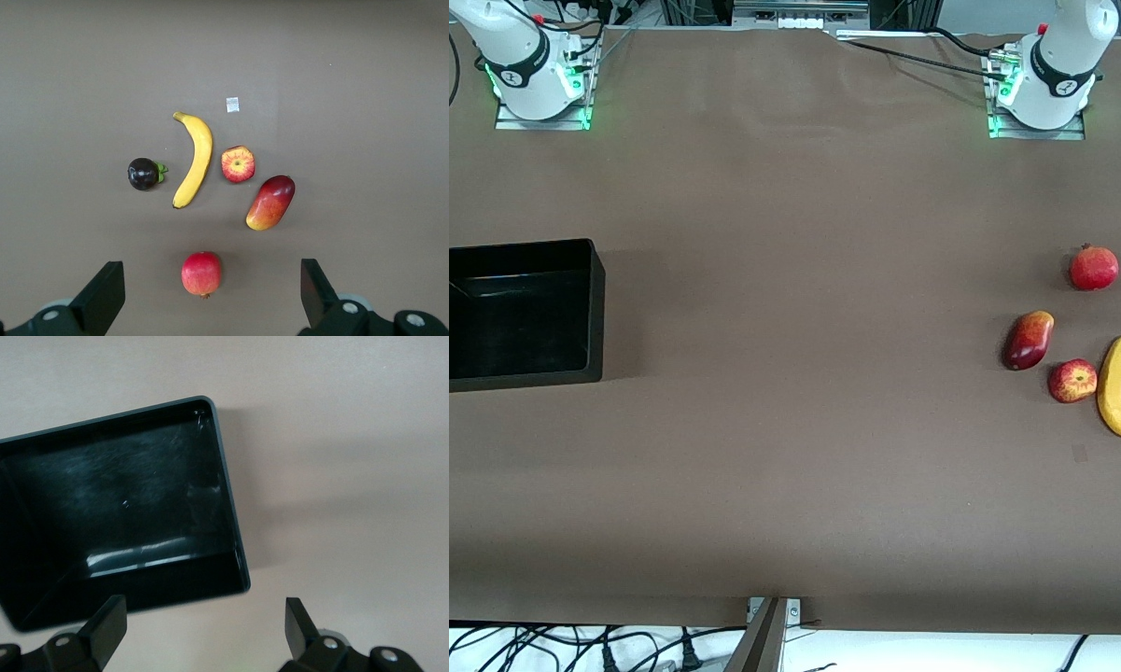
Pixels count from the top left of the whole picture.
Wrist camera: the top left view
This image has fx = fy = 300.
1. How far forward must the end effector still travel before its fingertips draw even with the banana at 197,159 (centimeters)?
About 41.4 cm.
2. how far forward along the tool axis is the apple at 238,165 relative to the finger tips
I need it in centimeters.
About 39.1 cm.
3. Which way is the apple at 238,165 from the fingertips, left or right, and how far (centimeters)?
Close to 1.9 cm right.
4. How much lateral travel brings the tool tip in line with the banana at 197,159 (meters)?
Roughly 0.059 m left.
